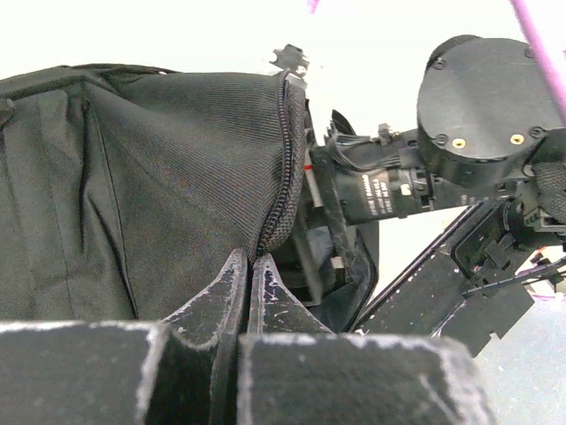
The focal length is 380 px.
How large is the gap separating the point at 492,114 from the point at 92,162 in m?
0.317

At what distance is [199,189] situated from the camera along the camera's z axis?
176 mm

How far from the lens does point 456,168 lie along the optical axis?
176mm

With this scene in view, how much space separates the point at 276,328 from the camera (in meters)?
0.077

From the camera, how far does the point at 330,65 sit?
17.51 inches

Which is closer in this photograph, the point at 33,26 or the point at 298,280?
the point at 298,280

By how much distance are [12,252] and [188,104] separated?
24.4 cm

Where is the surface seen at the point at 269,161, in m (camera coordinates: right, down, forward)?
(-0.006, -0.021, 0.156)

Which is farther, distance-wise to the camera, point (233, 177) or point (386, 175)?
point (386, 175)

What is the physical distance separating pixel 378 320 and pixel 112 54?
39.2cm

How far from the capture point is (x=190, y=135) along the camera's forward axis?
7.35 inches

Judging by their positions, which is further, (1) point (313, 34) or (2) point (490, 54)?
(1) point (313, 34)

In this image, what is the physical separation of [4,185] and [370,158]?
0.315 meters

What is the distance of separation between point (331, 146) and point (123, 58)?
0.274 m

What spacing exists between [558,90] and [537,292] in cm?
38.7

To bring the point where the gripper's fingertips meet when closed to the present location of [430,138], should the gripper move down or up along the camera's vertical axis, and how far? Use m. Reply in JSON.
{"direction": "up", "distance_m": 0.051}

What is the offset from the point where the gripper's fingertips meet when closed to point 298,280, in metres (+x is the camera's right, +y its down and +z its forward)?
(0.020, 0.024, 0.088)

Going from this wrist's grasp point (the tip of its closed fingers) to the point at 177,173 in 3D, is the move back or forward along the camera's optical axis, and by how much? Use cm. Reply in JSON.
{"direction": "forward", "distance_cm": 3.9}

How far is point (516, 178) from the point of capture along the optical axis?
196 millimetres

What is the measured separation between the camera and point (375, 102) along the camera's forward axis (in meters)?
0.450

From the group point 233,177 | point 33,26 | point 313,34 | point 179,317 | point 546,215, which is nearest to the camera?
point 179,317

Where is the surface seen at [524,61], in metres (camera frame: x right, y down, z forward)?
(0.101, -0.063, 0.162)

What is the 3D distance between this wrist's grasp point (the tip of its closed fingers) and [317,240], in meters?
0.088

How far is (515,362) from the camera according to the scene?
0.435m

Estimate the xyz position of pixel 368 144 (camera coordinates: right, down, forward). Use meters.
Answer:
(0.053, -0.042, 0.242)

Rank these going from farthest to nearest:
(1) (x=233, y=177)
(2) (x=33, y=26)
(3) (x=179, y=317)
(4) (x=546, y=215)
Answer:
1. (2) (x=33, y=26)
2. (4) (x=546, y=215)
3. (1) (x=233, y=177)
4. (3) (x=179, y=317)

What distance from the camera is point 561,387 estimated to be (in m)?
0.444
